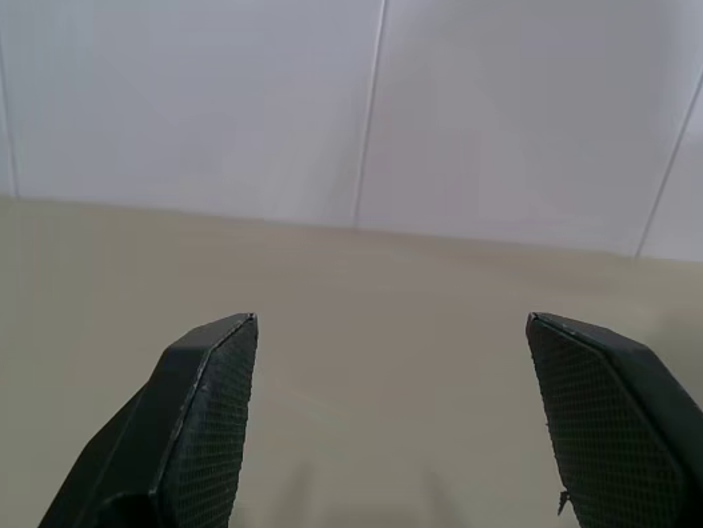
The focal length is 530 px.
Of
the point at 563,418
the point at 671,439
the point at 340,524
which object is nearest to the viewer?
the point at 671,439

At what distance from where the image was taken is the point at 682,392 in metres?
0.068

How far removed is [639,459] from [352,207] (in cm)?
51.2

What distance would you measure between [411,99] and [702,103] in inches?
12.30

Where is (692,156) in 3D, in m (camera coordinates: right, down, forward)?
(0.377, -0.119, 0.579)

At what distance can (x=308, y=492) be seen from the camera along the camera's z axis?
0.669 feet

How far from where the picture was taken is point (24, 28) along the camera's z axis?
473mm

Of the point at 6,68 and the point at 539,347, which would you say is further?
the point at 6,68

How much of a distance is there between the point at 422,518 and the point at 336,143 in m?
0.408

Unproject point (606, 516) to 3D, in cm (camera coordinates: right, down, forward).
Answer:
(3.7, 3.6, 7.3)

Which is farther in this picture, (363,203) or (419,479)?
(363,203)

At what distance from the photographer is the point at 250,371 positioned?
9.8cm

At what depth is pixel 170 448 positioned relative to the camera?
0.061 metres

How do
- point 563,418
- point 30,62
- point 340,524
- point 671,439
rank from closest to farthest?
point 671,439 < point 563,418 < point 340,524 < point 30,62

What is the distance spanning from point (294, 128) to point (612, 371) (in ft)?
1.612

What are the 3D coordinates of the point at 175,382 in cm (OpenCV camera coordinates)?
(-2.4, 1.6, 7.0)

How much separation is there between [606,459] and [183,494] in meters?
0.058

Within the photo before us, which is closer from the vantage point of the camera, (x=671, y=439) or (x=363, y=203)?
(x=671, y=439)

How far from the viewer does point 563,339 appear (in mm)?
87

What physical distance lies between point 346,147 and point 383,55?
0.095 metres

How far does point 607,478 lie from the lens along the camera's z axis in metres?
0.073

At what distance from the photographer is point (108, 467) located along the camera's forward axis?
6.0cm

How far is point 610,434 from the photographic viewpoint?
0.073 m
